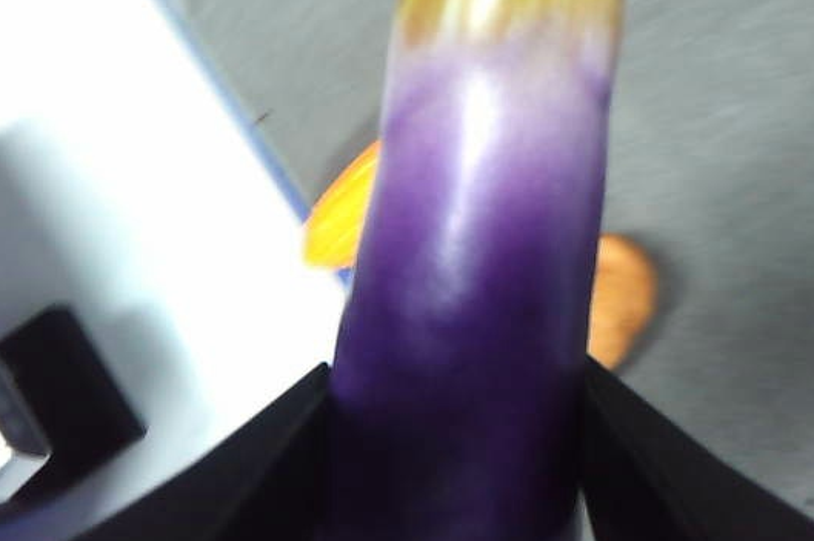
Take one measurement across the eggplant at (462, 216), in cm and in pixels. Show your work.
Actual span ≈ 3.4 cm
Edge pixels: (369, 209), (599, 227)
Span in the image = √((599 - 369)² + (227 - 209)²) = 231 px
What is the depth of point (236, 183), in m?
0.380
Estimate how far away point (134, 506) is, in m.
0.077
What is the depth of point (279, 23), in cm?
39.0
